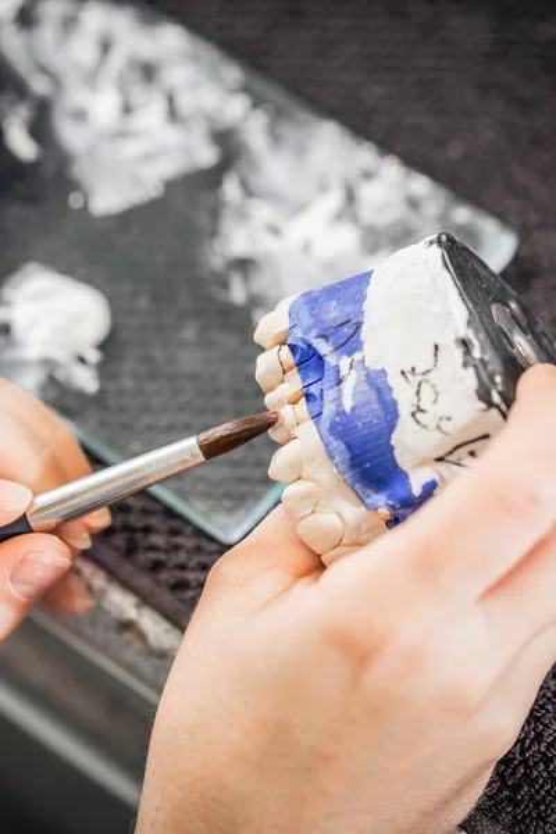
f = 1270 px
Q: I want to know how far the plaster teeth at pixel (306, 455) is from the camera.
A: The camera is separated from the plaster teeth at pixel (306, 455) by 26.0 cm.
